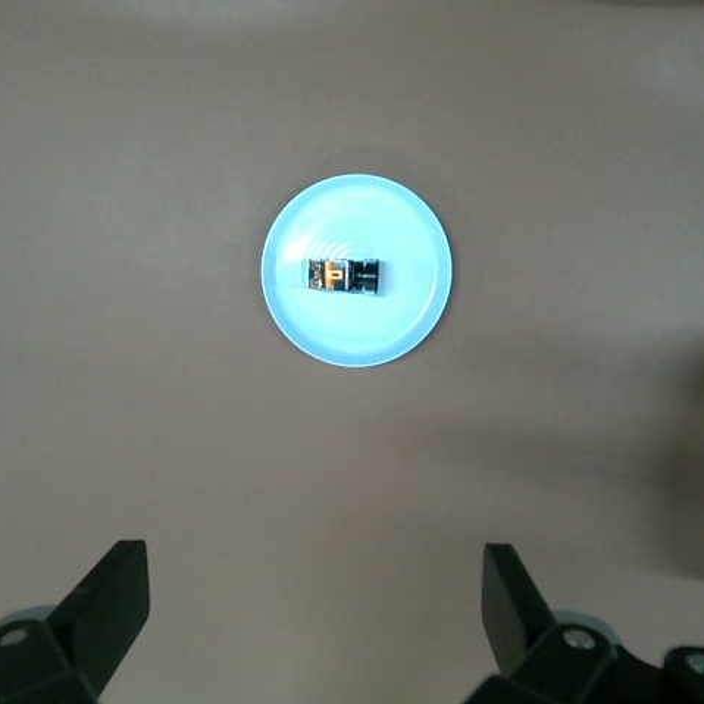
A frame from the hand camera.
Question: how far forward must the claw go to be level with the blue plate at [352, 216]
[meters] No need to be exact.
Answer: The blue plate is 0.41 metres ahead.

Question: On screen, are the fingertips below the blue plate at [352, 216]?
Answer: Yes.

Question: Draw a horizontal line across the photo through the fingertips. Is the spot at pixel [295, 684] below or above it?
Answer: In the photo, the spot at pixel [295, 684] is below the fingertips.

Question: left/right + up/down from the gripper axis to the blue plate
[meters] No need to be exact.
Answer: Jog 0.01 metres to the right and 0.17 metres up.

